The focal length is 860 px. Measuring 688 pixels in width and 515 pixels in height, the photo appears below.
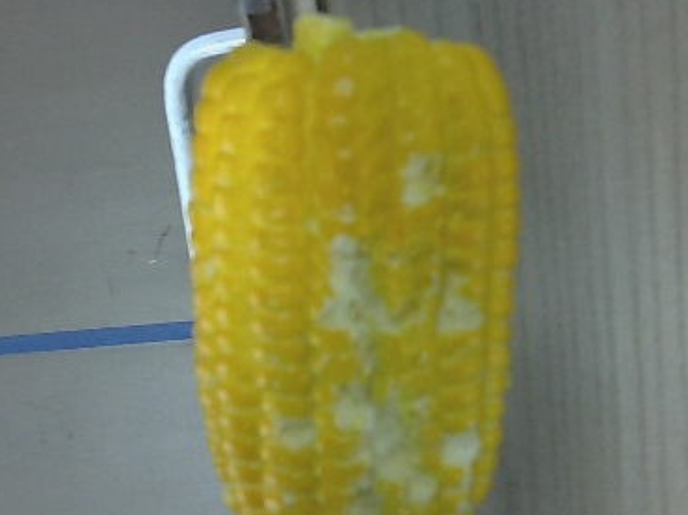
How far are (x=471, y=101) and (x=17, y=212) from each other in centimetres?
35.8

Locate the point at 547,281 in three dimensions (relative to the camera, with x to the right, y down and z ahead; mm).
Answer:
(76, 9, 331)

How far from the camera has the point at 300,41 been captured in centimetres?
13.3

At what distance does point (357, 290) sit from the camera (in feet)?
0.42

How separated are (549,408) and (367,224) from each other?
23.6 centimetres

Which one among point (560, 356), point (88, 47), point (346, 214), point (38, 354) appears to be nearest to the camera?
point (346, 214)

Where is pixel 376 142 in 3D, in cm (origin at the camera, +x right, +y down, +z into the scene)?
(0.5, -1.7, 12.5)

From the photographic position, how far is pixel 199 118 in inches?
5.27

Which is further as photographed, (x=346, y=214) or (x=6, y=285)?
(x=6, y=285)

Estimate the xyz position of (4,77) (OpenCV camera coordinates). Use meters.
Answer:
(-0.171, -0.091, 0.423)

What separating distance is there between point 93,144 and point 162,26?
2.69 inches

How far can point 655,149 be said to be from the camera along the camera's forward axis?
0.32 m

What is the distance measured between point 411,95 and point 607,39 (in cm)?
21.0

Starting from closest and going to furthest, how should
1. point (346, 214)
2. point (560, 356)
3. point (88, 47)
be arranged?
point (346, 214), point (560, 356), point (88, 47)

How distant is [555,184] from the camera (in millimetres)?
324

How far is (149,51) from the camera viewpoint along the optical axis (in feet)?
1.39

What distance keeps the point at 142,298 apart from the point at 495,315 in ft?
1.10

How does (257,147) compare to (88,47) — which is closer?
(257,147)

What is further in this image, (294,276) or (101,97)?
(101,97)

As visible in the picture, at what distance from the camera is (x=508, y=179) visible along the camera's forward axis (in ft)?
0.44

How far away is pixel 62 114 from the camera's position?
1.404ft

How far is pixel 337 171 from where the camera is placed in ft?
0.41

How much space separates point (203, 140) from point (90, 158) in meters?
0.32
